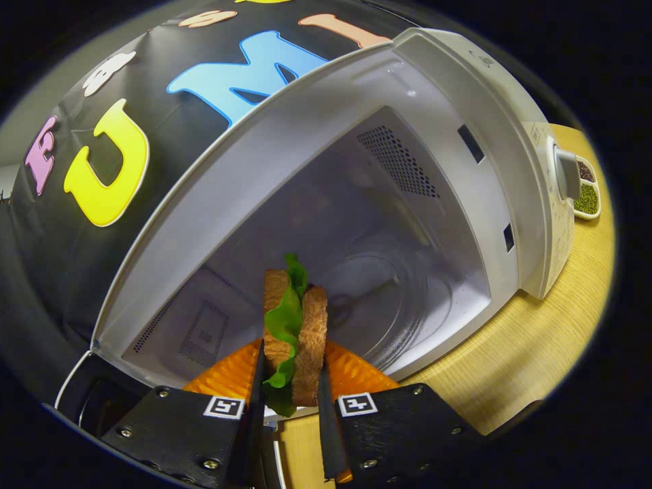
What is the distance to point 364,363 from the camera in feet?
0.329

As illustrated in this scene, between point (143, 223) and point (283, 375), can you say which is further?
point (143, 223)

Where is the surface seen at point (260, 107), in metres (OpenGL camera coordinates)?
(-0.020, 0.053, -0.058)

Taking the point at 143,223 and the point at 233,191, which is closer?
the point at 233,191

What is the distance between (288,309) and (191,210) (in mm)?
71

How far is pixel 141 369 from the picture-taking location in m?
0.102

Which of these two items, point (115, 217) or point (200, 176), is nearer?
point (200, 176)

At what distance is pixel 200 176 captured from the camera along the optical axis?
0.063 m

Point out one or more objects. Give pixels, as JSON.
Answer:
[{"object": "open microwave oven", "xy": [394, 204]}, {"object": "glass turntable", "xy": [394, 299]}]

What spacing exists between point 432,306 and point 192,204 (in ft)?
0.639

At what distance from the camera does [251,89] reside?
1.056ft

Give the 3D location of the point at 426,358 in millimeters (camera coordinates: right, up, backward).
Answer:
(89, -105, -146)

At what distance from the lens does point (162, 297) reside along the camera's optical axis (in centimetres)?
7.8

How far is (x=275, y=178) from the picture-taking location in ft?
0.231

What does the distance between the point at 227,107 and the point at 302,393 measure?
1.634ft

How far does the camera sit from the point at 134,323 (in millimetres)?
80

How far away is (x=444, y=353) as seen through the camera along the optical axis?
148 millimetres

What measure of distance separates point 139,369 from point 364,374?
0.175 metres
